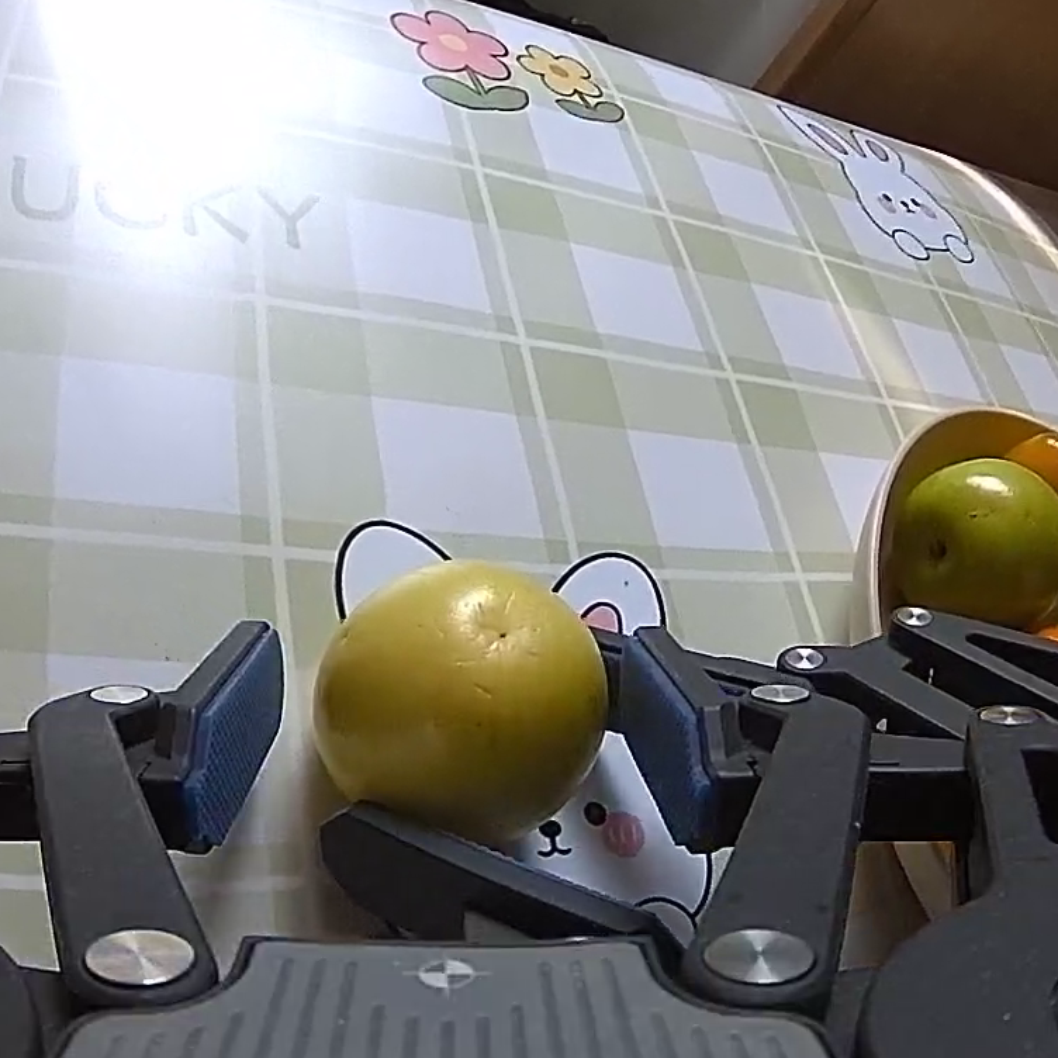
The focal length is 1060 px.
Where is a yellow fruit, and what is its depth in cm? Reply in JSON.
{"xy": [462, 702], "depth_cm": 14.0}
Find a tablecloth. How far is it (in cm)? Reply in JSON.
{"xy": [47, 348], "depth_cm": 19.2}
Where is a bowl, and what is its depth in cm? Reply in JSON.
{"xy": [892, 491], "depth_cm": 23.2}
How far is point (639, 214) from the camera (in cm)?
30.3
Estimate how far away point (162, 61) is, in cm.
25.6
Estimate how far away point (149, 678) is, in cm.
16.3
